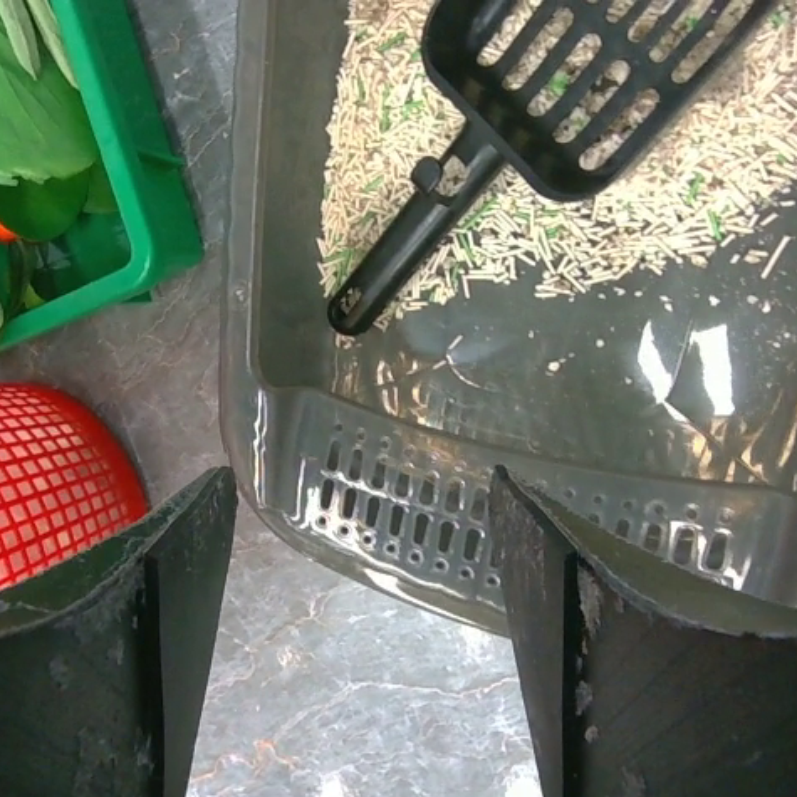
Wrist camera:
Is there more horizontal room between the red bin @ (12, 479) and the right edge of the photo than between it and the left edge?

yes

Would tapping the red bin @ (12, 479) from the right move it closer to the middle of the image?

no

